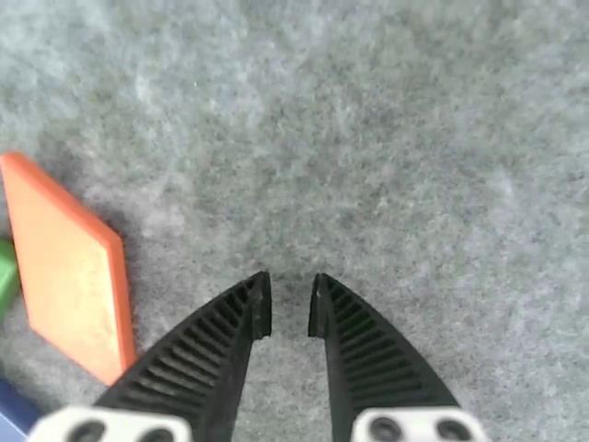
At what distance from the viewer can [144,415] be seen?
0.07 metres

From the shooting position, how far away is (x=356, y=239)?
122 mm

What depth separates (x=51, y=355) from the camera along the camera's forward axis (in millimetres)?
126

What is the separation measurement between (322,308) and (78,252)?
0.07 meters

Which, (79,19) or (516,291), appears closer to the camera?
(79,19)

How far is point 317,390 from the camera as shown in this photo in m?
0.13

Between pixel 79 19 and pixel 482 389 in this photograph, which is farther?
pixel 482 389

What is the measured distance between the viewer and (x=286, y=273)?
123 millimetres

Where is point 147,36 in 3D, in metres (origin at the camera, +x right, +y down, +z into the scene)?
(-0.040, -0.048, 0.108)

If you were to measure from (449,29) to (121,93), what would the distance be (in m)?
0.09

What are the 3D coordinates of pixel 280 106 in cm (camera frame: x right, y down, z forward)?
(-0.7, -3.1, 11.3)

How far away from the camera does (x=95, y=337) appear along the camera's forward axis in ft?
0.38

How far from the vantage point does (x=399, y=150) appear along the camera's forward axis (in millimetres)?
117

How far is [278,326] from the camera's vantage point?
127 mm

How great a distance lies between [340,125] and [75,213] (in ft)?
0.24

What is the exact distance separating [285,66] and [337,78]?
0.01 metres

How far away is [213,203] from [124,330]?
0.143ft

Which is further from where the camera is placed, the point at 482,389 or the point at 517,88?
the point at 482,389

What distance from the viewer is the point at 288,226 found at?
4.73 inches

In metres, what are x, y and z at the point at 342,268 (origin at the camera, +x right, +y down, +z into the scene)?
(0.011, 0.014, 0.124)
